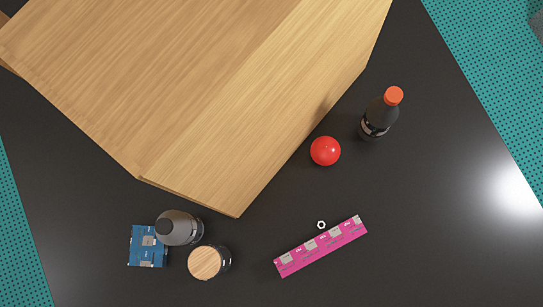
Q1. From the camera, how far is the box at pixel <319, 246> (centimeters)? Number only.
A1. 88.5

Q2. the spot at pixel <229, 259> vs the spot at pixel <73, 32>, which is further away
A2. spot at pixel <229, 259>

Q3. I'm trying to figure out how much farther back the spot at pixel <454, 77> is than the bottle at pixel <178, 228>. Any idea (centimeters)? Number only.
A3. 19.3

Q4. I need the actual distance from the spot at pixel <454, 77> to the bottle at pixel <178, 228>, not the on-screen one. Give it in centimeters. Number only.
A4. 68.8

